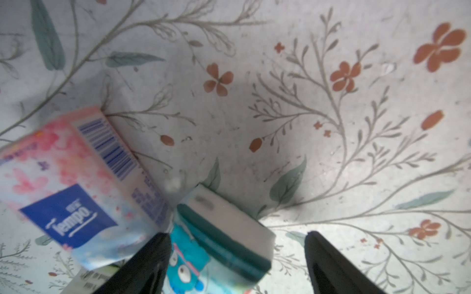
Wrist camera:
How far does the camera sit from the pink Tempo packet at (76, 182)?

7.1 centimetres

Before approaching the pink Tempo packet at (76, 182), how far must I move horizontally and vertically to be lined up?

left 6.9 centimetres / up 4.3 centimetres

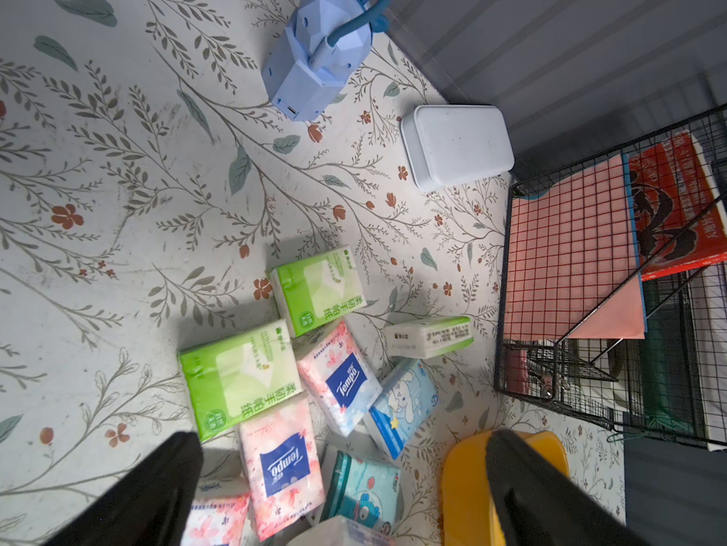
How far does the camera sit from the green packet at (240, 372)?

20.2 centimetres

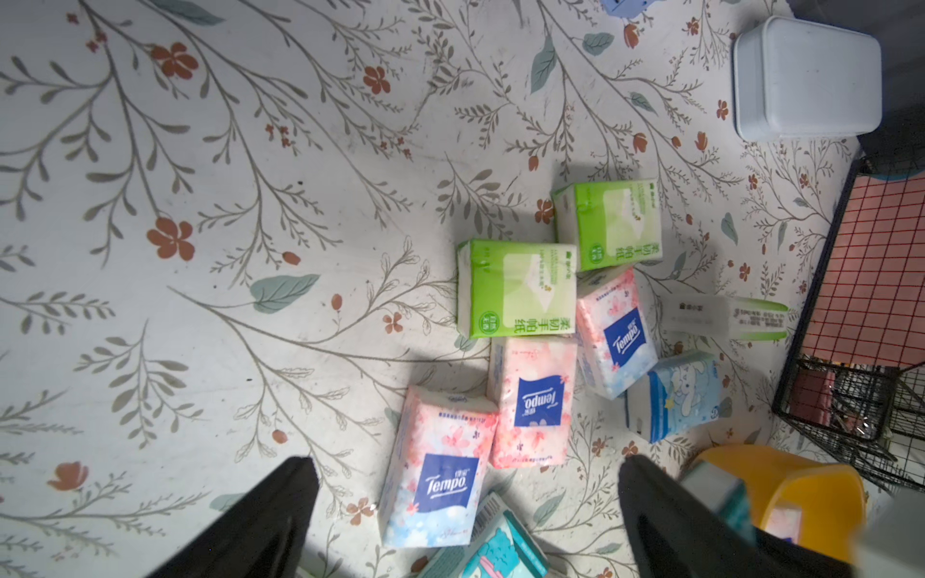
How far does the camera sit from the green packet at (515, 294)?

18.6 centimetres

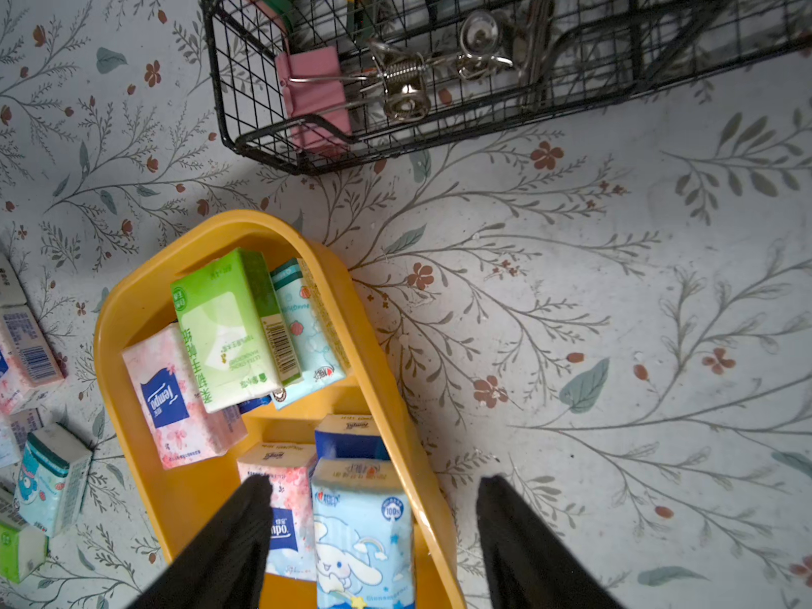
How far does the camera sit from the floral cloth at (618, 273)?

18.3 centimetres

